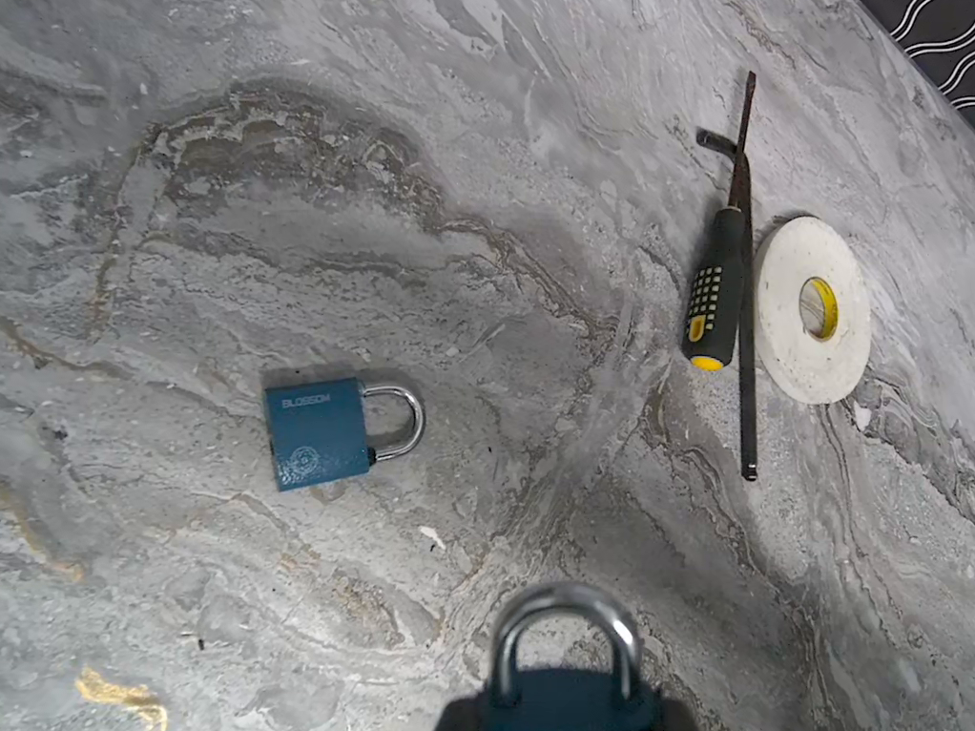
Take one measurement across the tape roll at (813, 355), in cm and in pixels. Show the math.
Physical size ≈ 12.1 cm
Opposite edges: (809, 215), (816, 402)
Apparent size = √((816 - 809)² + (402 - 215)²) = 187 px
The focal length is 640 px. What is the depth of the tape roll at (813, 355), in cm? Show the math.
Distance = focal length · physical size / apparent size = 640 · 12.1 / 187 = 41.4 cm
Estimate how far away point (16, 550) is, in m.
0.21
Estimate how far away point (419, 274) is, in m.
0.29
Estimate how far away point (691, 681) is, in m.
0.36
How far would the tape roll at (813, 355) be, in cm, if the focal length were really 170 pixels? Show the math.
Distance = focal length · physical size / apparent size = 170 · 12.1 / 187 = 11.0 cm
